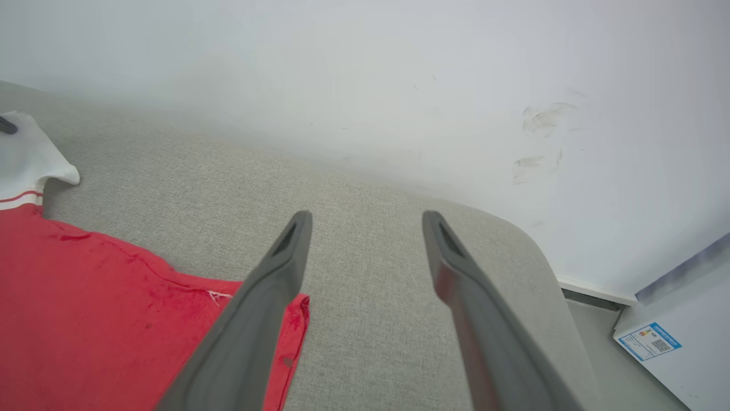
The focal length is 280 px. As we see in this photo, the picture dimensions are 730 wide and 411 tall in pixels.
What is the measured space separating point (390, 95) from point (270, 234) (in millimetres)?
353

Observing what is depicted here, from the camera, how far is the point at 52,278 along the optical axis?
8.50 inches

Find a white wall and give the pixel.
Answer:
(400, 85)

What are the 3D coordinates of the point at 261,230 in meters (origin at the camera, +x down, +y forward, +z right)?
(0.031, 0.300, -0.110)

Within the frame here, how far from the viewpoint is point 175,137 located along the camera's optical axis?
0.403 metres

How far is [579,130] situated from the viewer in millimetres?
495

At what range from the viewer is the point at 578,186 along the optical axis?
0.568 metres

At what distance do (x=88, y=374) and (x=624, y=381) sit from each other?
1.058m

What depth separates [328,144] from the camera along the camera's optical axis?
0.610 m

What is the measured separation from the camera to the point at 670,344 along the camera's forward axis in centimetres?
64.8

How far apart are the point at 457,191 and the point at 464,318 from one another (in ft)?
1.933

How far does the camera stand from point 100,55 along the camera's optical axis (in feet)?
1.856

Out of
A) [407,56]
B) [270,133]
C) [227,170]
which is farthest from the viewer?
[270,133]

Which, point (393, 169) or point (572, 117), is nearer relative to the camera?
point (572, 117)

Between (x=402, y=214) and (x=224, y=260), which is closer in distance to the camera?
(x=224, y=260)

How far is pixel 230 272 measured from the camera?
0.257 m

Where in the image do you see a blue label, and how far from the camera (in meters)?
[651, 340], 0.683 meters

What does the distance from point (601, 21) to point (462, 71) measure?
202mm

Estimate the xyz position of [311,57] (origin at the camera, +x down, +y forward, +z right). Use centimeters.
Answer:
(-25.8, 50.1, -9.4)
